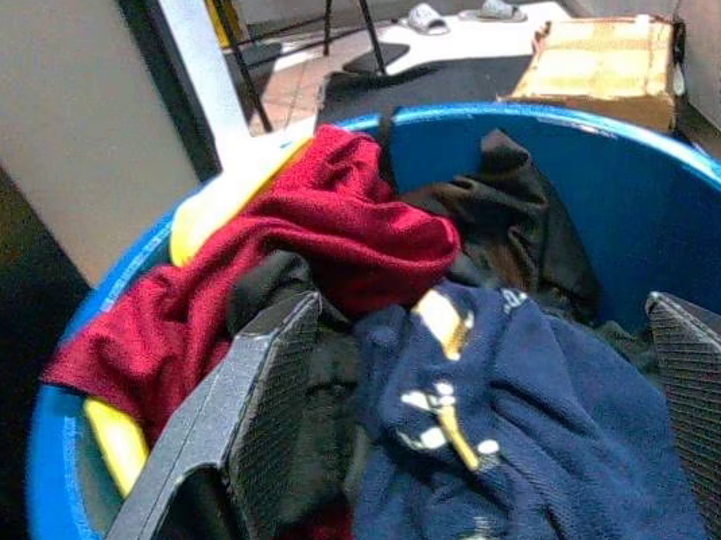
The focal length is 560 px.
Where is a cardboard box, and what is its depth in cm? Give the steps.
Location: (603, 66)
Edge pixels: (537, 49), (672, 76)
Span in the image = sqrt((672 - 537)**2 + (76 - 49)**2) = 138 px
Actual span ~ 28.4 cm
Distance from the camera = focal length * actual span / span in the image = 560 * 28.4 / 138 = 115.2 cm
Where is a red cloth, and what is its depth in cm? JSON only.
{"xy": [375, 251], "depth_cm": 24.8}
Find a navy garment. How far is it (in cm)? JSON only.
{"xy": [581, 488], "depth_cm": 18.0}
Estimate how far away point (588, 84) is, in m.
1.040
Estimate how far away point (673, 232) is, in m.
0.287
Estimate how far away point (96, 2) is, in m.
0.796
